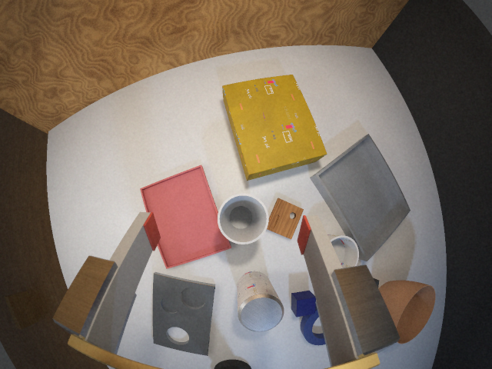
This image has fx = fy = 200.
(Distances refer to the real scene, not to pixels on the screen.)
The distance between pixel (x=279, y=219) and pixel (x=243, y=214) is 6.9 centimeters.
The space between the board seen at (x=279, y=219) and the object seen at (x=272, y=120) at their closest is 4.9 centimeters.
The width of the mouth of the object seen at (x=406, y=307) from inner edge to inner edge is 14.1 centimeters.
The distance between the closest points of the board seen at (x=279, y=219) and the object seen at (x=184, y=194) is 7.2 centimeters.
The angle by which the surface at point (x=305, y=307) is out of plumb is 90 deg.
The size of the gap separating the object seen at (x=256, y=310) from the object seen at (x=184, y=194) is 5.8 centimeters.
